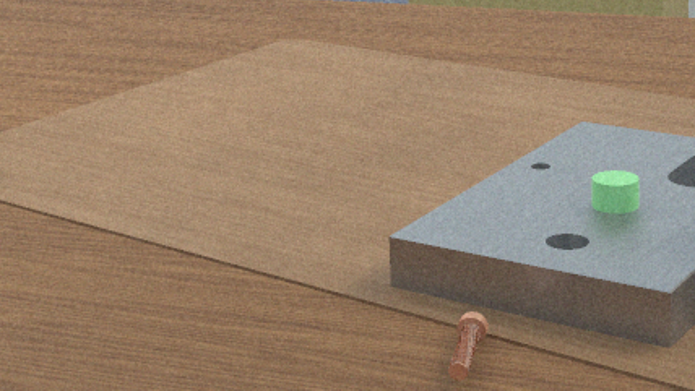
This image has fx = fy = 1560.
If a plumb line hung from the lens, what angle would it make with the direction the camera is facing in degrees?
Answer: 70
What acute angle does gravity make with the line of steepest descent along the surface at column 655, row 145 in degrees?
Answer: 90
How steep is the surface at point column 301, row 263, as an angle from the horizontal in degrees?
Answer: 0
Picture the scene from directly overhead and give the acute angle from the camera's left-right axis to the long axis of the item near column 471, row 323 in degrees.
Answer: 78
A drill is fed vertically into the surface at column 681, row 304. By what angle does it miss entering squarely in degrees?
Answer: 90
